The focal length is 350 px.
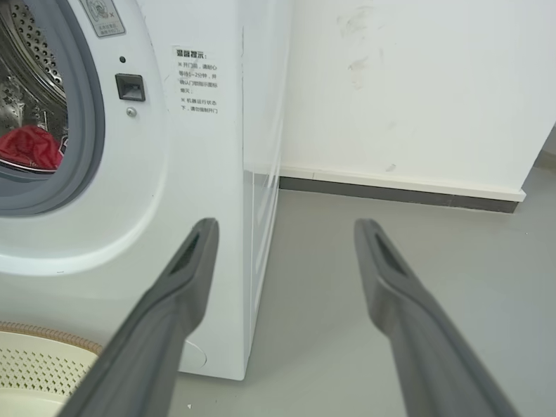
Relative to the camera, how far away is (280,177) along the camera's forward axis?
1.030 meters

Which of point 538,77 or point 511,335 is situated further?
point 538,77

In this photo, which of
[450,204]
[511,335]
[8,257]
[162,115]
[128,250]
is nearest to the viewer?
[162,115]

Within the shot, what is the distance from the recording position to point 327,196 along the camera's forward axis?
1032 millimetres

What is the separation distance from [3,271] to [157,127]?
12.73 inches

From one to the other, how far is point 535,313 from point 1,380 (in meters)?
1.005

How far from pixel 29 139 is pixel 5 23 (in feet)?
1.173

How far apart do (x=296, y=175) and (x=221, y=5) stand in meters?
0.791

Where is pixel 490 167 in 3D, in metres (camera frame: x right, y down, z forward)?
(0.566, -0.110, 0.909)

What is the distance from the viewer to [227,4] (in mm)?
233

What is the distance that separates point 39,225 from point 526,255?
3.353 ft

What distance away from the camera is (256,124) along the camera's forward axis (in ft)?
1.194

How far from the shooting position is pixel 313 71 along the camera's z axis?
0.844 m

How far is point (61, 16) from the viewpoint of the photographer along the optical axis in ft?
0.879

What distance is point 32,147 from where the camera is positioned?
0.508 m

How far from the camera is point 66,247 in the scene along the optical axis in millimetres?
432

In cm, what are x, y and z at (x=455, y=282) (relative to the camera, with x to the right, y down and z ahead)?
(40.5, 16.8, 78.0)

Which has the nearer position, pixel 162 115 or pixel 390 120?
pixel 162 115

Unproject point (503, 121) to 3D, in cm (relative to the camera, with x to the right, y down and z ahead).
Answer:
(55.3, -21.5, 83.2)

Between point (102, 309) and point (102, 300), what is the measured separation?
24mm

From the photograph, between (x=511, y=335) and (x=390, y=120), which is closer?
(x=511, y=335)

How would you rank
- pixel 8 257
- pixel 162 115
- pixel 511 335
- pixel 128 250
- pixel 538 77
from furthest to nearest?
1. pixel 538 77
2. pixel 511 335
3. pixel 8 257
4. pixel 128 250
5. pixel 162 115

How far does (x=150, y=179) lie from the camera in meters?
0.349
